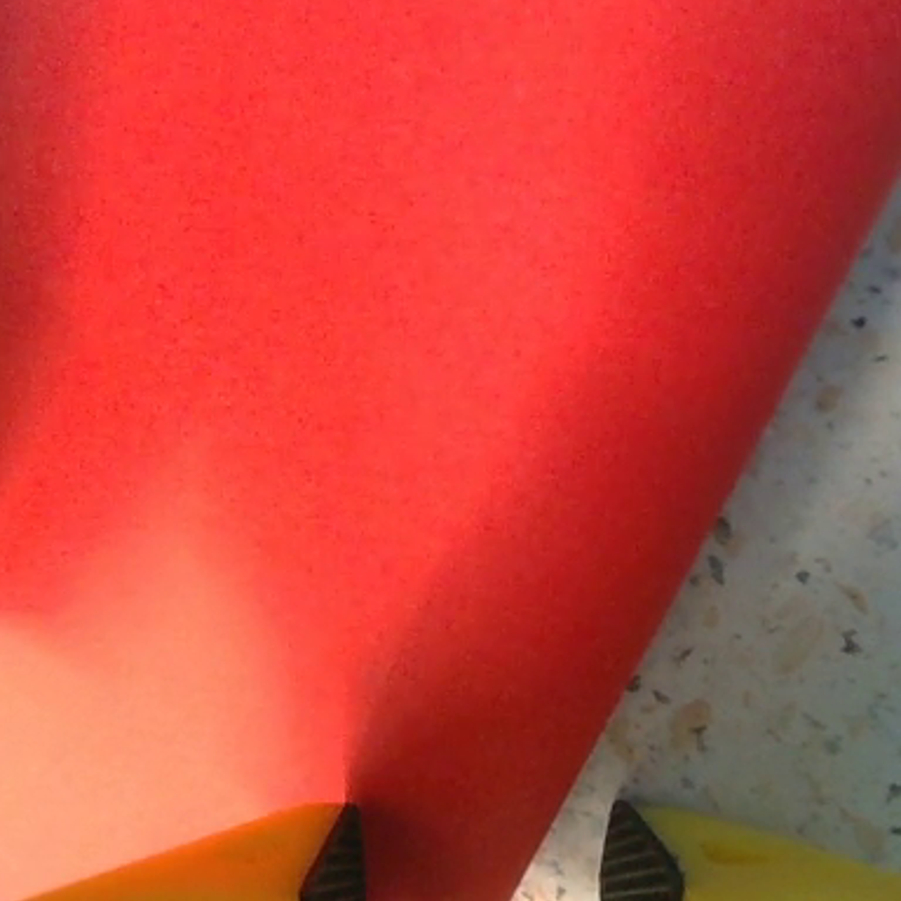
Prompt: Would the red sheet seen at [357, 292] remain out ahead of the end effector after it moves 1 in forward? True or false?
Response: False

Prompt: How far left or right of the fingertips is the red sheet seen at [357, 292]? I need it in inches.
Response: 0.5 in to the left

